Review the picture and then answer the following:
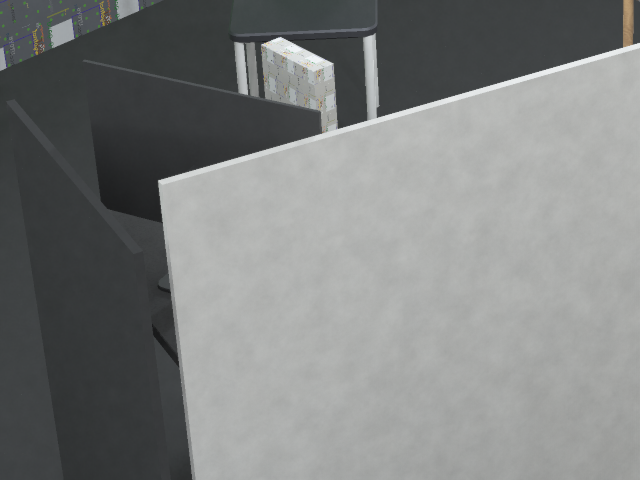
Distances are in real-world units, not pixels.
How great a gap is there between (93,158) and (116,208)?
207.4cm

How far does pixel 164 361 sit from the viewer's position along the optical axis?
5.714m

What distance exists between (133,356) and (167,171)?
0.416 metres

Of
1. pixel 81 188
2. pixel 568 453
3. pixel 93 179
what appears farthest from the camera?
pixel 93 179

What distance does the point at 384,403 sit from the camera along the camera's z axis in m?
4.609

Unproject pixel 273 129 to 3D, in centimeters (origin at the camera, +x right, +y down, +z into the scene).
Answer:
(-9.3, -22.1, 431.8)

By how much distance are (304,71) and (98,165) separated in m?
0.525

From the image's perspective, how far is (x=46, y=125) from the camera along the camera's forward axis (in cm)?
691.9

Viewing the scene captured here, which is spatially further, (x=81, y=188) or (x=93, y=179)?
(x=93, y=179)

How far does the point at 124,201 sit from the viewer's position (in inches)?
182.53

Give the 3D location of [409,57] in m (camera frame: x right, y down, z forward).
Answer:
(0.297, -0.605, 7.177)

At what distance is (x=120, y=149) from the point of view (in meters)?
4.567

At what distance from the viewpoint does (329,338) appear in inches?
175.69

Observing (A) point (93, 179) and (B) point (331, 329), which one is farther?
(A) point (93, 179)

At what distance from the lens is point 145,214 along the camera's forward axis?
181.97 inches

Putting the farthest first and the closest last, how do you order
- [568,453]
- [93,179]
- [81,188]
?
[93,179] > [568,453] > [81,188]

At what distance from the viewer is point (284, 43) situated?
4.918m

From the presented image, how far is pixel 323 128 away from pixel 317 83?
0.116 meters

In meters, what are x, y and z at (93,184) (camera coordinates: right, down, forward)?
(-0.687, -0.168, 6.566)

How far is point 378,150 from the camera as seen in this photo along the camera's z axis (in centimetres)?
430.4

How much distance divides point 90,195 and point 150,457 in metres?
0.559

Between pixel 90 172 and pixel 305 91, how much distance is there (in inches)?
75.41

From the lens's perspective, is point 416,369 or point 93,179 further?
point 93,179
